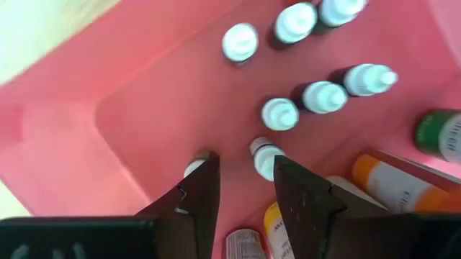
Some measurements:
<question>Checking: how far is the small bottle at (x=264, y=151) from my camera right now?
(A) 0.133 m (B) 0.071 m</question>
<answer>A</answer>
<question>To get my fingers lined up with the small bottle at (x=264, y=151), which way and how far do I move sideways?</question>
<answer>right: 0.010 m</answer>
